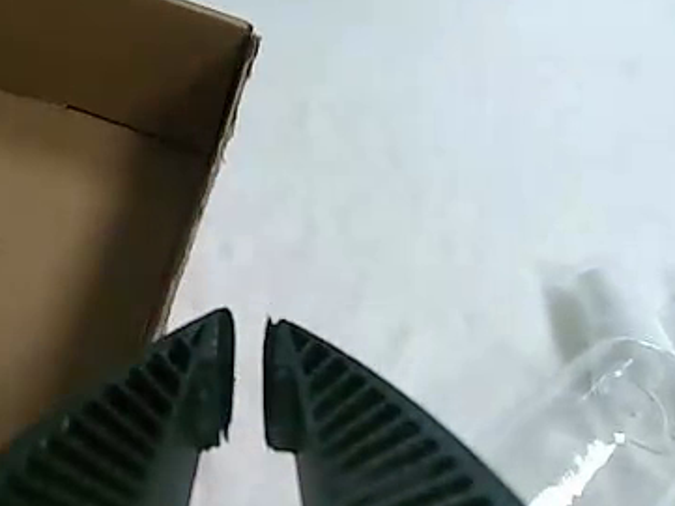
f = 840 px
the lone bottle at (x=578, y=421) distance from lens: 9.7 inches.
camera range to the spot at pixel (x=625, y=45): 15.1 inches.
nearer of the spot at pixel (x=107, y=223) and the spot at pixel (x=292, y=70): The spot at pixel (x=107, y=223).
Euclidean distance the lone bottle at (x=578, y=421) to the spot at pixel (x=260, y=421): 3.6 inches.
3D dist the spot at pixel (x=122, y=146) to the spot at pixel (x=524, y=322): 5.4 inches.
measured depth of the spot at pixel (x=674, y=396): 9.8 inches.
d(the spot at pixel (x=674, y=396), the spot at pixel (x=625, y=45)): 7.6 inches.
range to the spot at pixel (x=524, y=322): 10.5 inches.
